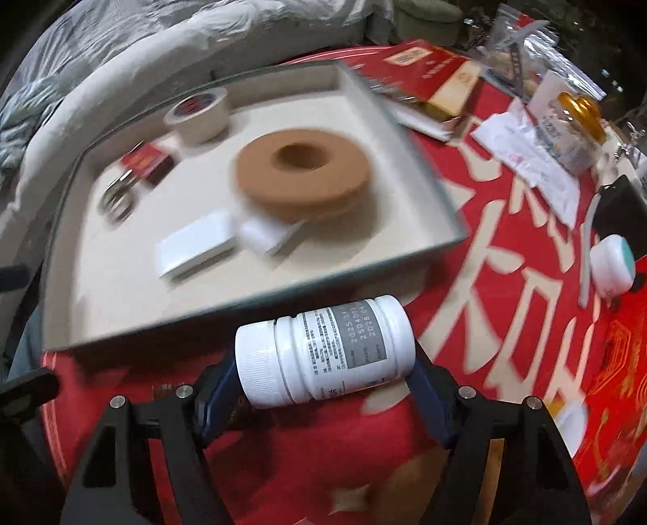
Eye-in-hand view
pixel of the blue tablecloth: no blue tablecloth visible
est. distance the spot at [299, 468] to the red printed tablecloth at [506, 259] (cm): 19
